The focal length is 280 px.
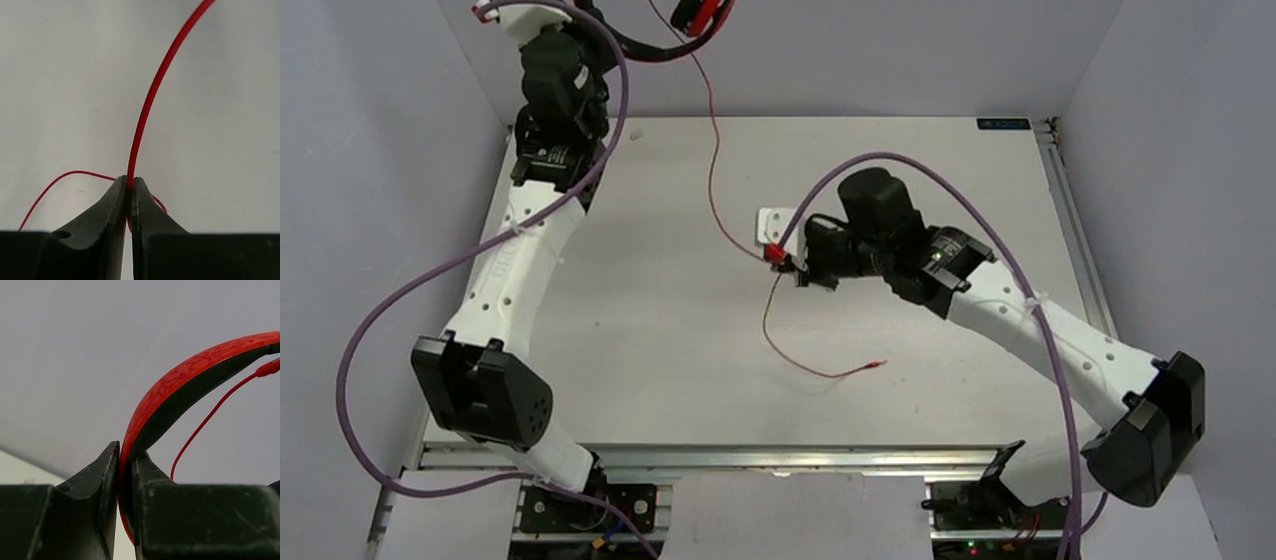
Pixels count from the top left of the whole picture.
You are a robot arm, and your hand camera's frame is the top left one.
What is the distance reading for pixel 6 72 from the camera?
372mm

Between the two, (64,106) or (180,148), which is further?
(180,148)

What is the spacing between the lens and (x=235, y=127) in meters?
0.516

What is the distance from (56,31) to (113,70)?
97mm

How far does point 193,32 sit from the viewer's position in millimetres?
510

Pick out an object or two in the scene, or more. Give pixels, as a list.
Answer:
- red cable [149, 97]

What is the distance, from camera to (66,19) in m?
0.418

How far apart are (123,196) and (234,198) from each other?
1.372 ft

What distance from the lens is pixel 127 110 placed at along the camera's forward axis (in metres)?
0.434

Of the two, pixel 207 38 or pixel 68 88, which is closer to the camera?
pixel 68 88

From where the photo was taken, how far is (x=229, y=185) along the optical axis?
19.25 inches

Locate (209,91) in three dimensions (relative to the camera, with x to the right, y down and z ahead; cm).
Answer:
(12.3, -8.7, 50.4)

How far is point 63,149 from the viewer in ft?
1.265

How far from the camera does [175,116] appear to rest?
1.531 feet

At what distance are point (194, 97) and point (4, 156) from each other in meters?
0.310

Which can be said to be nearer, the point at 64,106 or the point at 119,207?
the point at 119,207

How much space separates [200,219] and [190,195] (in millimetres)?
44

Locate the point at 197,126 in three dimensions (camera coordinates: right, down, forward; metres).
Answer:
(0.098, -0.022, 0.482)
